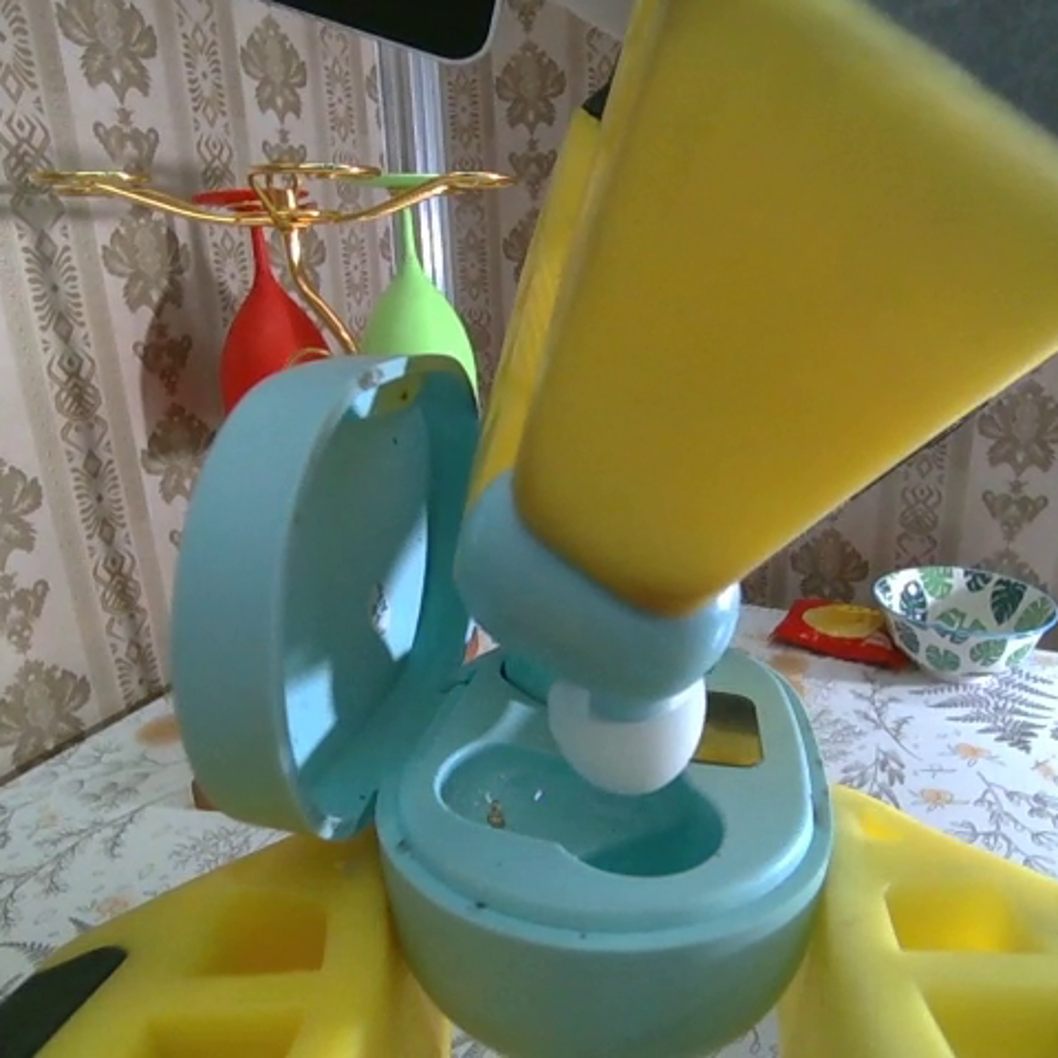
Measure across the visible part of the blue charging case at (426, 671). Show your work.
Actual size ~ 5.9 cm
Edges: (208, 461), (771, 1005)
Apparent size = sqrt((771 - 208)**2 + (1005 - 461)**2) = 783 px
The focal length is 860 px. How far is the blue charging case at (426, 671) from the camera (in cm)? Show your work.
Distance = focal length * actual size / apparent size = 860 * 5.9 / 783 = 6.5 cm
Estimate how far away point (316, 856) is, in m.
0.073
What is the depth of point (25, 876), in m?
0.435
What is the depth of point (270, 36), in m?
0.648
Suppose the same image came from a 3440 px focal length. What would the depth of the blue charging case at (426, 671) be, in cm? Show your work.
Distance = focal length * actual size / apparent size = 3440 * 5.9 / 783 = 25.9 cm
